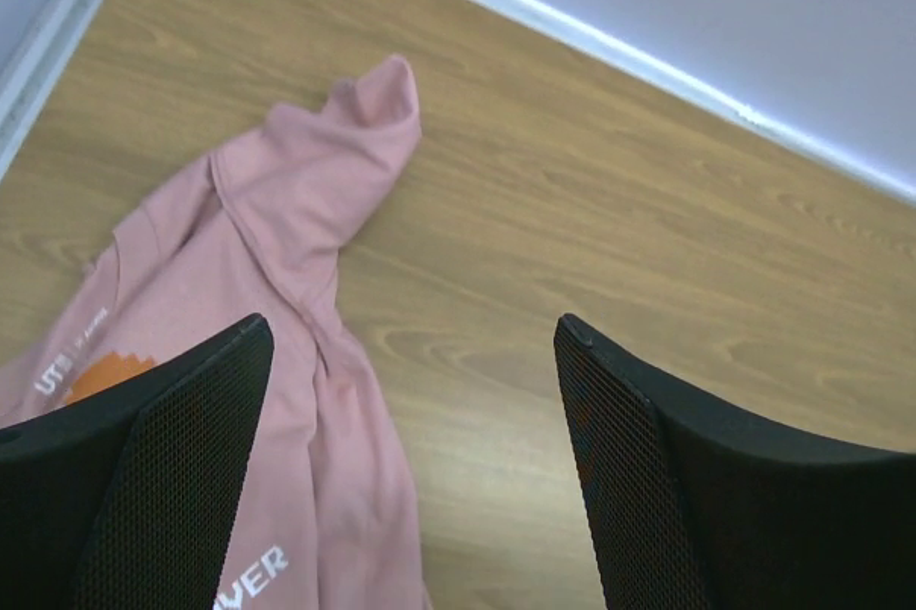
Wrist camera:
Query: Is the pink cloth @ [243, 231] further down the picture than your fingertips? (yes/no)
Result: no
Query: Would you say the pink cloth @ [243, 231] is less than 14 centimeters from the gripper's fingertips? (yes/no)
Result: no
